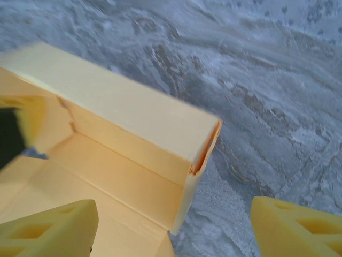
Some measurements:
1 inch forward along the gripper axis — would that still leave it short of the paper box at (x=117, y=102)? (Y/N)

Y

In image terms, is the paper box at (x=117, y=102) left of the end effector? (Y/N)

Y

